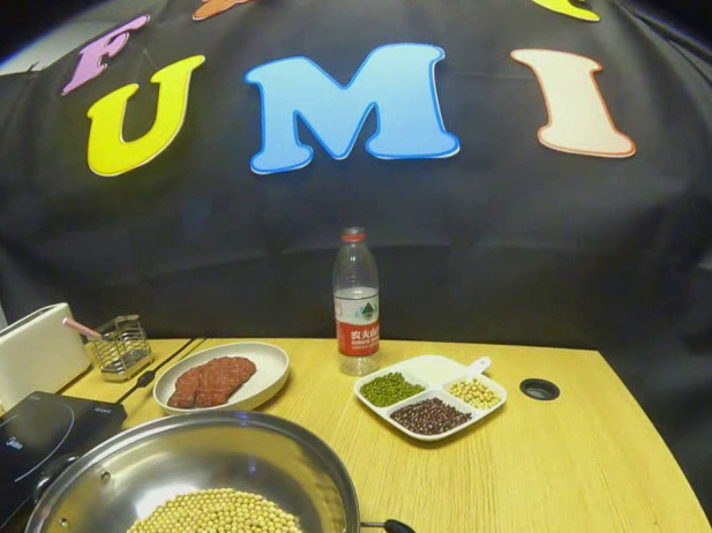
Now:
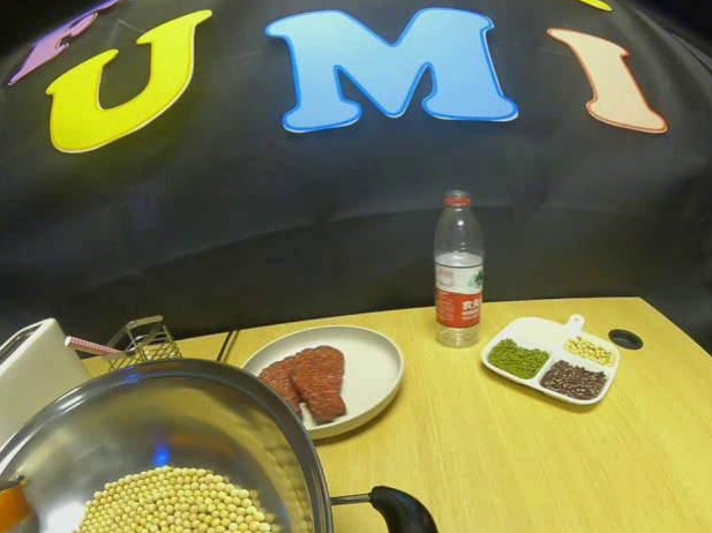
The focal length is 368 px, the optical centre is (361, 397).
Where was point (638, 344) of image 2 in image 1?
[553, 396]
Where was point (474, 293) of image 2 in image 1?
[364, 325]
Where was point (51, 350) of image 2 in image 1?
[55, 325]
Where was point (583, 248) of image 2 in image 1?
[524, 290]
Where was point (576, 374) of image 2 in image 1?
[441, 412]
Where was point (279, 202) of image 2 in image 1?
[243, 234]
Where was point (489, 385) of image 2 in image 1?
[351, 410]
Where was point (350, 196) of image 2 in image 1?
[297, 233]
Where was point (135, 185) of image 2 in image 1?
[144, 208]
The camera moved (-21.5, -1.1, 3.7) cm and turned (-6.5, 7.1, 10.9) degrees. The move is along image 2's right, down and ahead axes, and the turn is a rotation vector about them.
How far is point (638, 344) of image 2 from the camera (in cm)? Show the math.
Match in image 1: (553, 396)
Lens distortion: too large to triangulate
Depth ≈ 41.8 cm
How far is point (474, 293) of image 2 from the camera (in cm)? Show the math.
Match in image 1: (364, 325)
Lens distortion: too large to triangulate
Depth ≈ 41.9 cm
